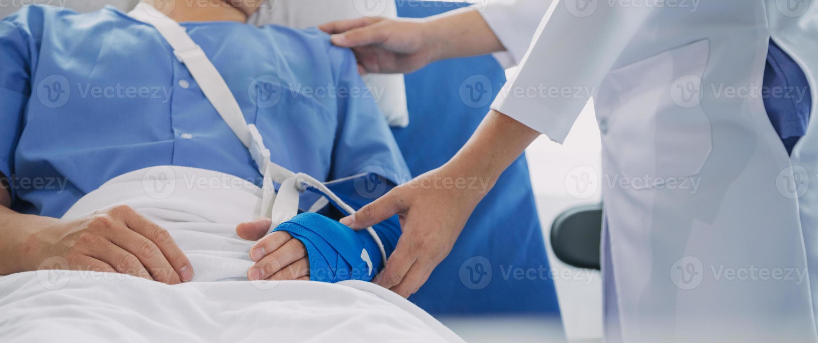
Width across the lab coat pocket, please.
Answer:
Around 6.2 inches across.
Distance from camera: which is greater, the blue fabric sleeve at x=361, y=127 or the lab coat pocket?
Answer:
The blue fabric sleeve.
